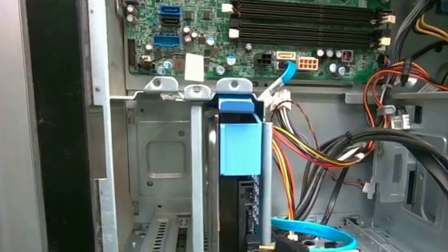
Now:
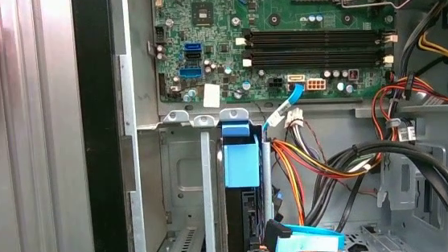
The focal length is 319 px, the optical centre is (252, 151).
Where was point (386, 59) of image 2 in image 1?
[383, 41]
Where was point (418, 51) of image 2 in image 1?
[414, 35]
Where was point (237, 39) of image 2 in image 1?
[224, 6]
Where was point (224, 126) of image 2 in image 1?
[221, 100]
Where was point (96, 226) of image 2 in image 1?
[51, 224]
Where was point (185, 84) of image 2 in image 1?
[159, 55]
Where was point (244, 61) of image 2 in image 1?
[231, 31]
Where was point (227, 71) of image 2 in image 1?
[209, 42]
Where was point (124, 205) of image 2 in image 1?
[90, 197]
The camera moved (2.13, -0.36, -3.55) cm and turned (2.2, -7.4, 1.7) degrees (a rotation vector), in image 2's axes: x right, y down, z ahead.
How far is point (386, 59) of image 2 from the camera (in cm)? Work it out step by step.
In image 1: (383, 41)
Lens distortion: small
Without the rotation = (383, 41) rotated by (-2.2, 7.4, -1.7) degrees = (429, 43)
Disparity in x = 429 - 386 = 43 px
Pixels from centre = 429 - 252 = 177 px
Depth = (focal length · move right - pixels from centre · move ahead) / disparity = (319 · 2.13 - 177 · (-3.55)) / 43 = (679.47 - (-628.35)) / 43 = 1307.82 / 43 = 30.4 cm
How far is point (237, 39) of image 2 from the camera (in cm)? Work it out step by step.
In image 1: (224, 6)
Lens distortion: small
Without the rotation = (224, 6) rotated by (-2.2, 7.4, -1.7) degrees = (261, 21)
Disparity in x = 261 - 237 = 24 px
Pixels from centre = 261 - 252 = 9 px
Depth = (focal length · move right - pixels from centre · move ahead) / disparity = (319 · 2.13 - 9 · (-3.55)) / 24 = (679.47 - (-31.95)) / 24 = 711.42 / 24 = 29.6 cm
